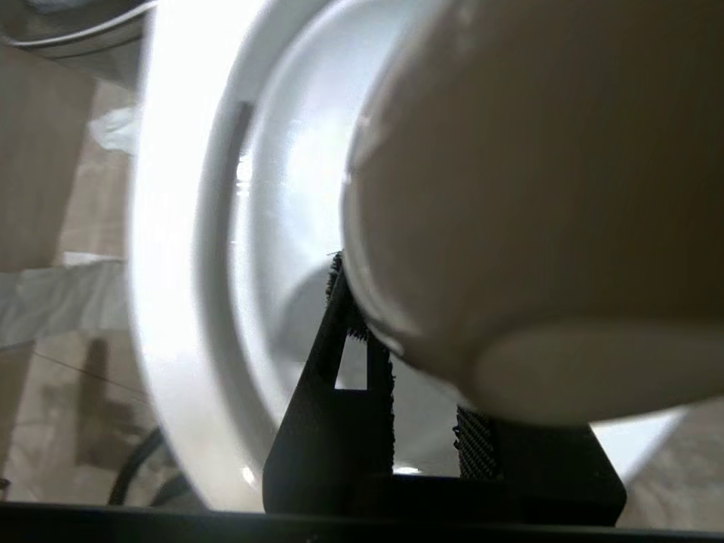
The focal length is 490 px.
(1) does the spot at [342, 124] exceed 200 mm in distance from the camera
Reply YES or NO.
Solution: YES.
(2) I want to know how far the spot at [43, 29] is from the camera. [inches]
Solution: It's roughly 15.7 in from the lens.
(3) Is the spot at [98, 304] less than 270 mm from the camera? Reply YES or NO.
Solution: NO.
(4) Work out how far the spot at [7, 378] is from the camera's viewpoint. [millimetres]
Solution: Estimated at 746 mm.
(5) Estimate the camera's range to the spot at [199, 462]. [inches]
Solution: I'd estimate 11.9 in.
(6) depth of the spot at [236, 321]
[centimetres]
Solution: Maybe 33.7 cm.
